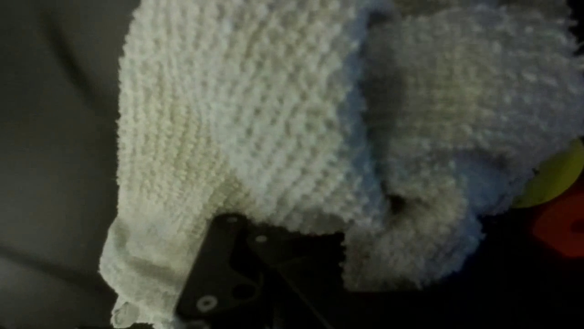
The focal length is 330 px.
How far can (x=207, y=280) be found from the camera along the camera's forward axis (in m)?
0.092

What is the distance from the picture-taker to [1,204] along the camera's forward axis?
0.604ft

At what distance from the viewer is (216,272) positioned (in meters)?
0.096

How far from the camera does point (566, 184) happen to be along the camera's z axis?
4.44 inches

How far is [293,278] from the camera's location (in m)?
0.090

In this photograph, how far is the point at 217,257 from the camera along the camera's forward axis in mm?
102

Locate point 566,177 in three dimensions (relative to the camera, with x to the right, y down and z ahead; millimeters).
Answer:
(91, 4, 112)

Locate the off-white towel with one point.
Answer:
[273, 114]

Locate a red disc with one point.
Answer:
(564, 226)

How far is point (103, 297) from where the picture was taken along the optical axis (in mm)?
226

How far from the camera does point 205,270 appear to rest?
0.317 feet
